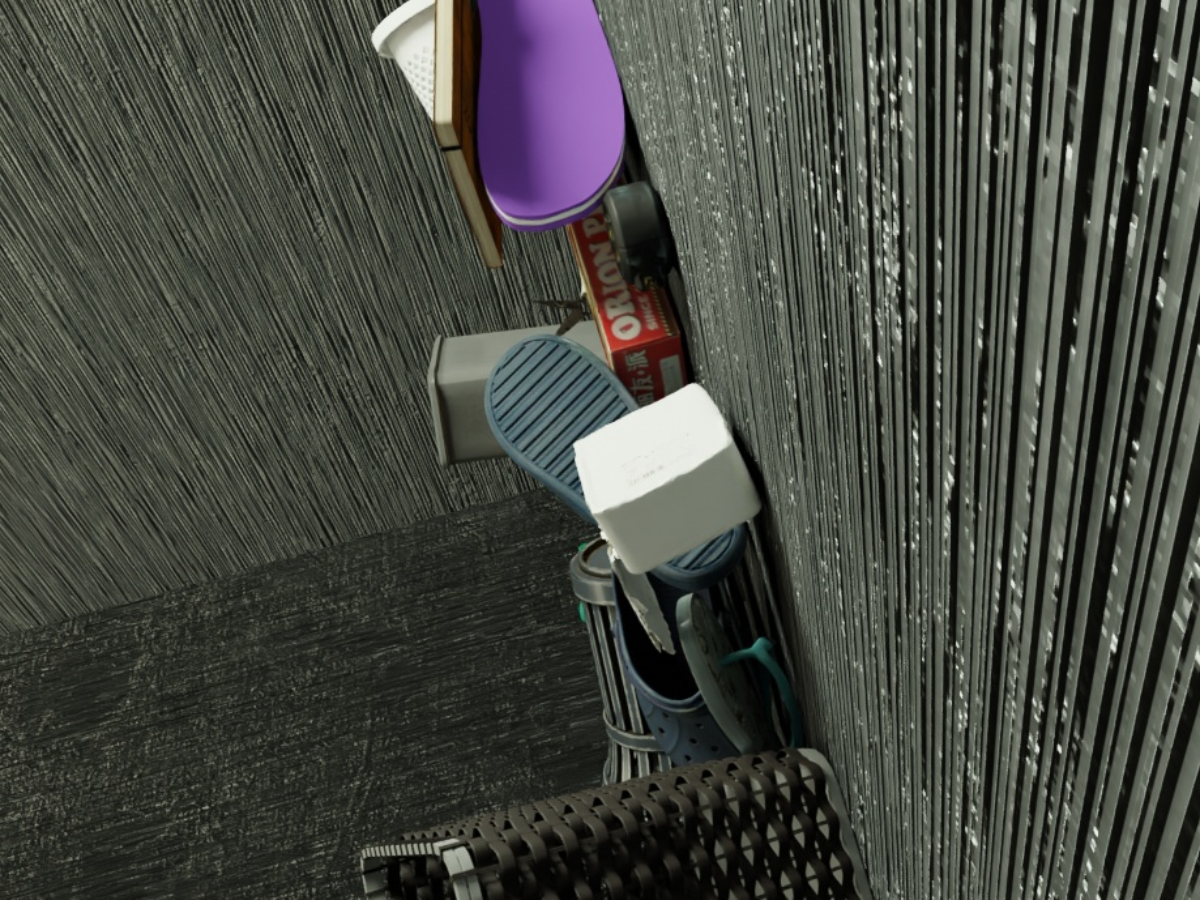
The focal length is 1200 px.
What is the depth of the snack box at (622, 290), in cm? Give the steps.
Opposite edges: (609, 189), (664, 396)
True span ≈ 18.1 cm
Span in pixels = √((664 − 609)² + (396 − 189)²) = 214 px
Distance from the camera = focal length × true span / span in pixels = 1200 × 18.1 / 214 = 101.5 cm
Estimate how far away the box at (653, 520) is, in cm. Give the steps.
Opposite edges: (575, 445), (673, 652)
True span ≈ 14.5 cm
Span in pixels = √((673 − 575)² + (652 − 445)²) = 229 px
Distance from the camera = focal length × true span / span in pixels = 1200 × 14.5 / 229 = 76.0 cm
